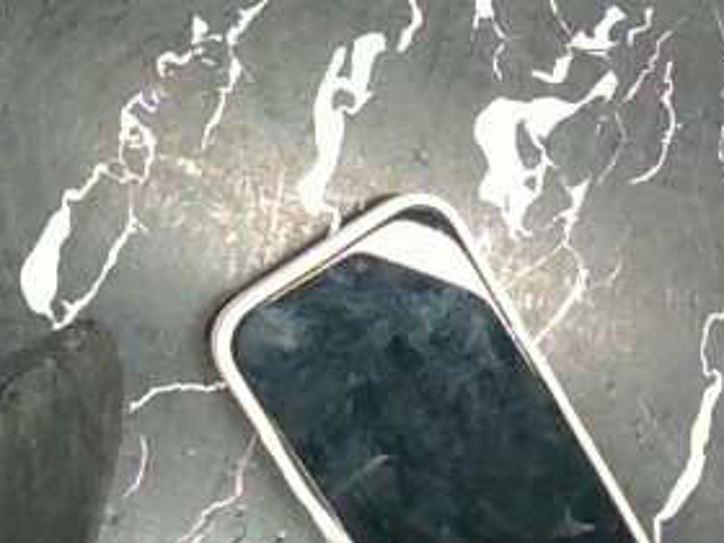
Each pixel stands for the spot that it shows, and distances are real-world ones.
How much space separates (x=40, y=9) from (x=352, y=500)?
14.9cm

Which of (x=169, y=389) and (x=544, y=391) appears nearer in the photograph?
(x=169, y=389)

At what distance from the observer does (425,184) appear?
12.33 inches

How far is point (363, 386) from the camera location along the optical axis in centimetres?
30.1

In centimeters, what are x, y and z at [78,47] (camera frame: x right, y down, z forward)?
(-7.0, -5.6, 28.4)

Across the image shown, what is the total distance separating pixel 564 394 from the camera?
12.96 inches

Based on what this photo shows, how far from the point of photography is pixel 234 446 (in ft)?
0.985

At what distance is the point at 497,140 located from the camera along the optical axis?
12.57 inches

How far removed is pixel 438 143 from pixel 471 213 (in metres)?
0.022

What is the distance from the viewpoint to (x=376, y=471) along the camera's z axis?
0.997ft

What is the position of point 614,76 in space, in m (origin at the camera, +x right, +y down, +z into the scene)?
(0.077, -0.059, 0.330)

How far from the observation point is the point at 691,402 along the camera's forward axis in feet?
1.122

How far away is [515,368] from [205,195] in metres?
0.098

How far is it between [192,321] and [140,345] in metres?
0.014

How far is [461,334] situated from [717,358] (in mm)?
92

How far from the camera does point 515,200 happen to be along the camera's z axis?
0.322 m

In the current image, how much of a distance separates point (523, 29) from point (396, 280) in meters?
0.083

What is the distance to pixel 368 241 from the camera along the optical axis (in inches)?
11.95

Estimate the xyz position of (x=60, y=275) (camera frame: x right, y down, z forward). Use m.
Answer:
(-0.074, 0.001, 0.286)
